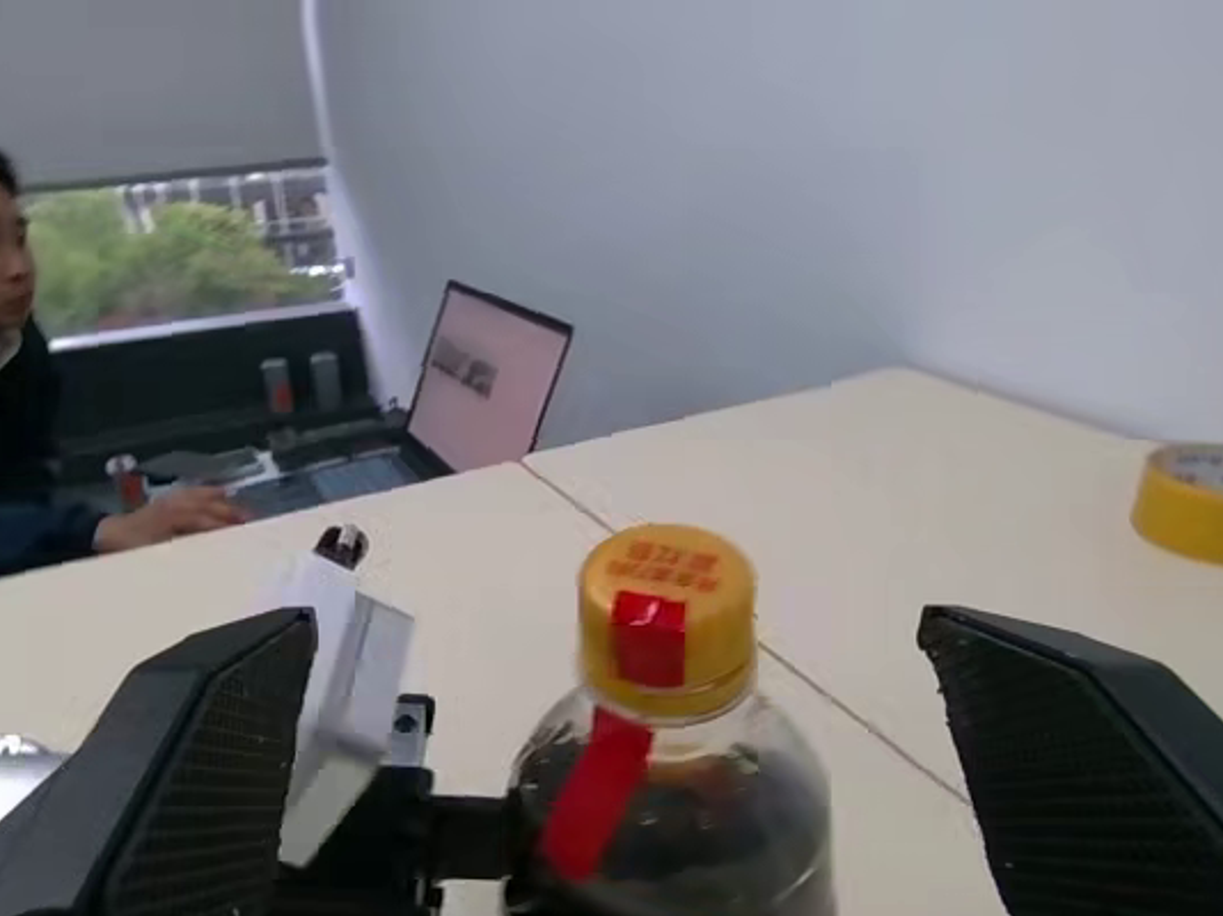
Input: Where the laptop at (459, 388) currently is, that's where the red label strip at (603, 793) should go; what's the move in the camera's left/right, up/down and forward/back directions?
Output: Left by 9.1 cm, up by 23.2 cm, forward by 87.2 cm.
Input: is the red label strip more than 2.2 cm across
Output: No.
